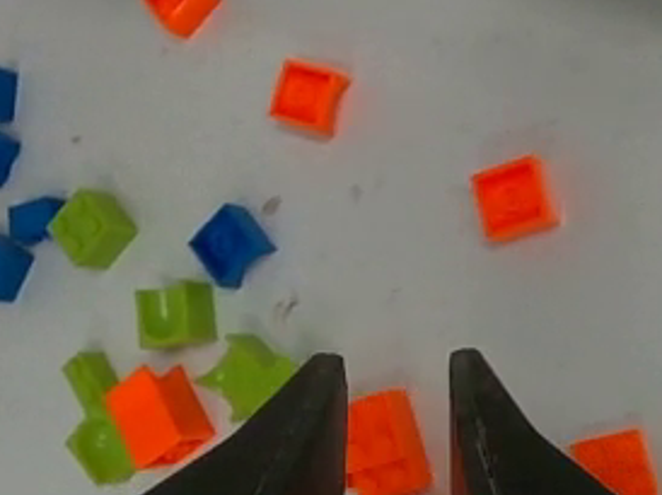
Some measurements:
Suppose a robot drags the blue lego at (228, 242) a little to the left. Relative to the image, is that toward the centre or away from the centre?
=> away from the centre
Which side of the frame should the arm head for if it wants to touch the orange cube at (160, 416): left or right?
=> left
